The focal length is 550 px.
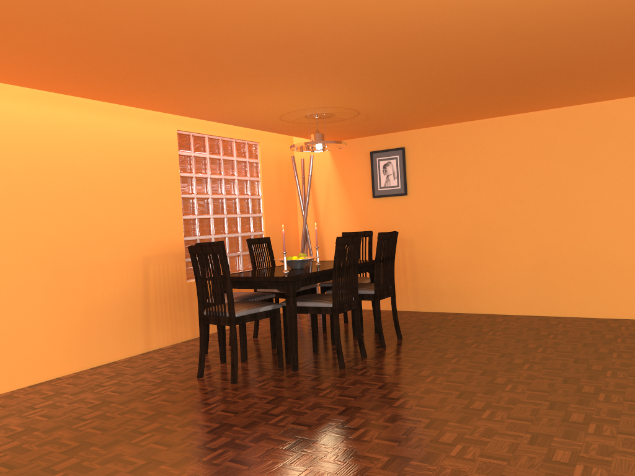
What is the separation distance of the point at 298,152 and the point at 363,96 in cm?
224

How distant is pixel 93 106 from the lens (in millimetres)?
3816

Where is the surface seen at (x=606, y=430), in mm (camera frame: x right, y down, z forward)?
(1144, 763, 2180)

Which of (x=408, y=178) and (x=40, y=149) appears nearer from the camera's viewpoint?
(x=40, y=149)

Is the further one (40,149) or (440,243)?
(440,243)

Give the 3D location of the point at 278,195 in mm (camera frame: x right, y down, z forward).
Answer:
(-396, -434, 5617)

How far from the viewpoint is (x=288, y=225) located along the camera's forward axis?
5.74 meters

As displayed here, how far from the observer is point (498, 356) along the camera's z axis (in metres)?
3.41

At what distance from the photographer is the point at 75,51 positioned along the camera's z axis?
8.04ft

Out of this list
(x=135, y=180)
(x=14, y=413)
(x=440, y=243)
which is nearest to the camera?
(x=14, y=413)

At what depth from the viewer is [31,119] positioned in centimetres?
343

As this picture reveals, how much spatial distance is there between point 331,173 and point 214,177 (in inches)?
52.7

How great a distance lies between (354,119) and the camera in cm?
448

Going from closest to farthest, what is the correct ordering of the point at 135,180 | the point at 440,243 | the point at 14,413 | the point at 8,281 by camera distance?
the point at 14,413
the point at 8,281
the point at 135,180
the point at 440,243

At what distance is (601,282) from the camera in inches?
172

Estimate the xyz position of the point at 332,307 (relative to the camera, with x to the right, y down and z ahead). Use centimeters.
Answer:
(9, 43, 336)

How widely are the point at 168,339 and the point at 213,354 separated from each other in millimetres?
573

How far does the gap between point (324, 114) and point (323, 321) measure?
5.43ft

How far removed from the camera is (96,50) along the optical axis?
96.5 inches

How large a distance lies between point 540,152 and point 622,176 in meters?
0.64

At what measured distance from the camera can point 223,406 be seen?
2.76 m

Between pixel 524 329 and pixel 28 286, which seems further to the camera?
pixel 524 329

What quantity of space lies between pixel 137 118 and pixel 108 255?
107cm
